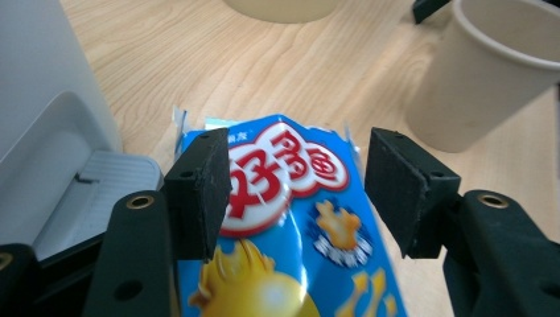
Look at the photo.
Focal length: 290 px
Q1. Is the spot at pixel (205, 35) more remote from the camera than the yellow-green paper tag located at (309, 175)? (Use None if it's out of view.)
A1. None

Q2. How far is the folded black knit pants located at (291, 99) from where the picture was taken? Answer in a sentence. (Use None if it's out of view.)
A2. None

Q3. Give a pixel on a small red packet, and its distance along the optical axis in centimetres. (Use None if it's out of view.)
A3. None

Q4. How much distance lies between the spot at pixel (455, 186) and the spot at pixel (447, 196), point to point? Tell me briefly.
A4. About 0.3 centimetres, straight-line.

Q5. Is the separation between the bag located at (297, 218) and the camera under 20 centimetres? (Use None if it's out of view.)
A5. Yes

